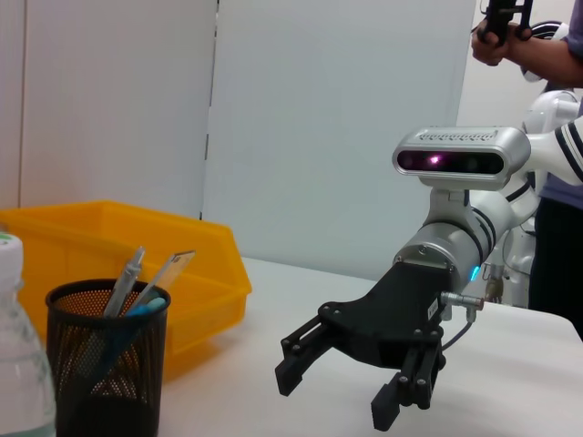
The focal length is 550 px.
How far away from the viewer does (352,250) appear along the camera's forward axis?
91.6 cm

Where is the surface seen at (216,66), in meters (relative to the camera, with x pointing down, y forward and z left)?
(-0.256, 0.921, 0.113)

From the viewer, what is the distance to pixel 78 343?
1.172ft

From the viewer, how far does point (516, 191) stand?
0.812 metres

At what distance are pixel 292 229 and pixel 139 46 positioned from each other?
37.9 cm

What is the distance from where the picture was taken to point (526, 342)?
2.263ft

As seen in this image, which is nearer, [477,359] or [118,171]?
[477,359]

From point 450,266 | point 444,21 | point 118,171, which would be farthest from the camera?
point 444,21

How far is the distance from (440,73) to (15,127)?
23.34 inches

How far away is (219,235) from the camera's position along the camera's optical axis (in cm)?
58.3

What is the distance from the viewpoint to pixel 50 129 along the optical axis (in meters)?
0.598

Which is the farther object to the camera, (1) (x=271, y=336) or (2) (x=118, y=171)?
(2) (x=118, y=171)

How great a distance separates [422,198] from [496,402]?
41.1cm

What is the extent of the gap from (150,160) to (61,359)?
0.463 metres

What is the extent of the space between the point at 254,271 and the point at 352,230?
0.176 m

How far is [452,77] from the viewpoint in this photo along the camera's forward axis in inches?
33.14

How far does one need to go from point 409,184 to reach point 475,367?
0.351 metres

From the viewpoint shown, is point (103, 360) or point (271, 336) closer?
point (103, 360)

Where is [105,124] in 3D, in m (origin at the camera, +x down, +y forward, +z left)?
(-0.118, 0.681, 0.219)

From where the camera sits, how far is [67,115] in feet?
2.030

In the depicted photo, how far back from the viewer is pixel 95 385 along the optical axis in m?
0.363

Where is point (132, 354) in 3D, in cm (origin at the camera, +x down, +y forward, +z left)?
(8.9, 36.9, 10.1)

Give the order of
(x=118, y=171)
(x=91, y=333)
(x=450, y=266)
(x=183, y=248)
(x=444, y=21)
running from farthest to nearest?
(x=444, y=21), (x=118, y=171), (x=183, y=248), (x=450, y=266), (x=91, y=333)
